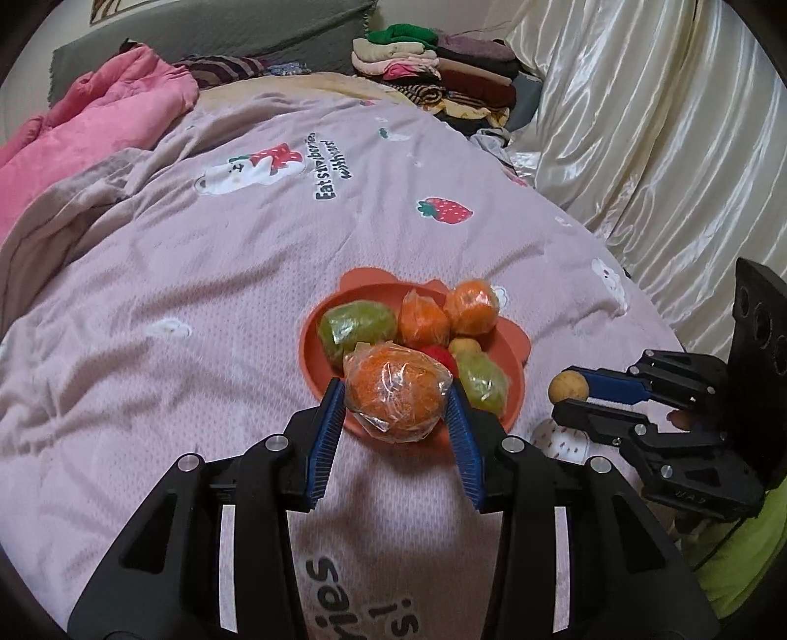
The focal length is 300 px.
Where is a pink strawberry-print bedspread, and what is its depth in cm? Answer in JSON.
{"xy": [165, 276], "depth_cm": 19.1}
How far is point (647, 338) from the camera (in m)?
0.30
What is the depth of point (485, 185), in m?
0.44
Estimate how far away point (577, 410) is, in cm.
12.7
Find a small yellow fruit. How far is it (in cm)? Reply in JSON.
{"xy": [569, 383], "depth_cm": 13.8}
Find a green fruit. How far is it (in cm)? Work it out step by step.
Location: (362, 321)
Endpoints: (322, 344), (391, 309)
Apparent size = sqrt((391 - 322)**2 + (344 - 309)**2) = 77 px
Real size ~ 5.0 cm
Depth = focal length * real size / apparent size = 300 * 5.0 / 77 = 19.5 cm
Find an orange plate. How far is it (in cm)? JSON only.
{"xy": [506, 345], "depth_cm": 21.6}
